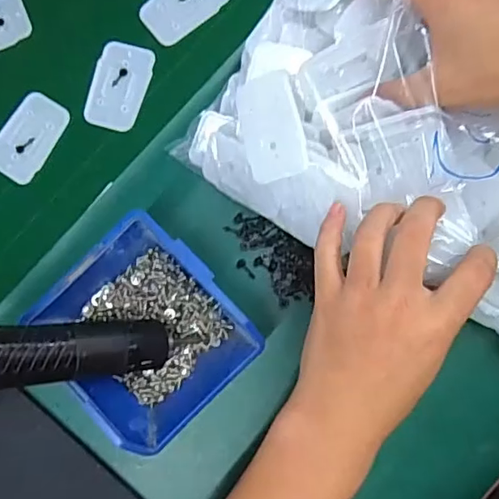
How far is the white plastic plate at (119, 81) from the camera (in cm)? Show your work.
Endpoints: (131, 45), (107, 129)
Actual size ≈ 7.1 cm
Apparent size = √((131 - 107)² + (129 - 45)²) = 87 px
Focal length ≈ 530 px
Distance from the camera = focal length × actual size / apparent size = 530 × 7.1 / 87 = 43.3 cm
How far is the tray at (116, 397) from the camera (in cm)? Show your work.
Endpoints: (73, 268), (206, 405)
Actual size ≈ 13.2 cm
Apparent size = √((206 - 73)² + (405 - 268)²) = 191 px
Distance from the camera = focal length × actual size / apparent size = 530 × 13.2 / 191 = 36.6 cm
